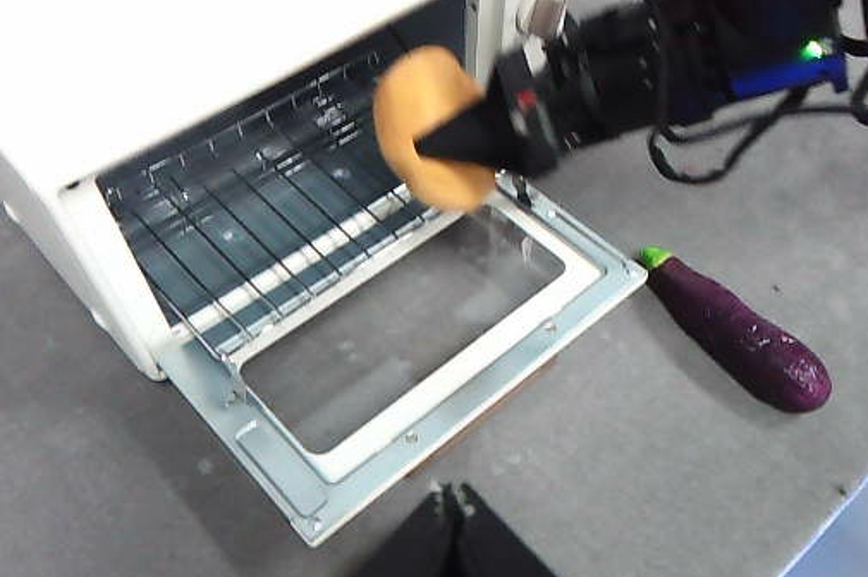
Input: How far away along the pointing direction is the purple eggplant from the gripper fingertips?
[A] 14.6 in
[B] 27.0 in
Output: [A] 14.6 in
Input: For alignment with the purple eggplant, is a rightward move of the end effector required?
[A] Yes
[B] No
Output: [A] Yes
